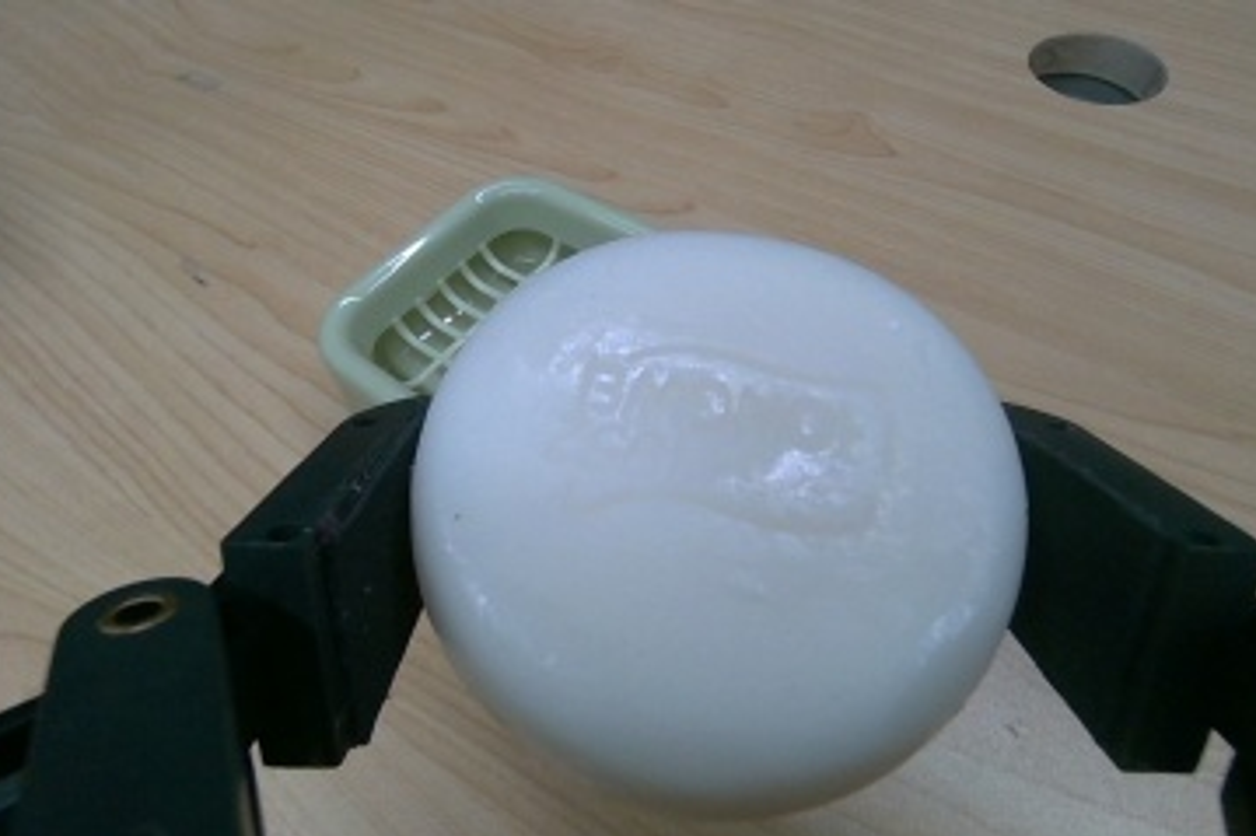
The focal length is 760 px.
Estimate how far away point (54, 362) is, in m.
0.239
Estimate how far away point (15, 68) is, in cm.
34.7
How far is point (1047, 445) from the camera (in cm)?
8.3
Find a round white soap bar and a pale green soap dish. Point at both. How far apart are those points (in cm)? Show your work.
Round white soap bar: at (722, 508), depth ≈ 7.3 cm
Pale green soap dish: at (404, 320), depth ≈ 21.1 cm
Offset in the image plane ≈ 8.1 cm
Depth offset = 21.1 - 7.3 = 13.8 cm
Total distance = sqrt(offset in the image plane^2 + depth offset^2) = sqrt(8.1^2 + 13.8^2) = 16.0 cm
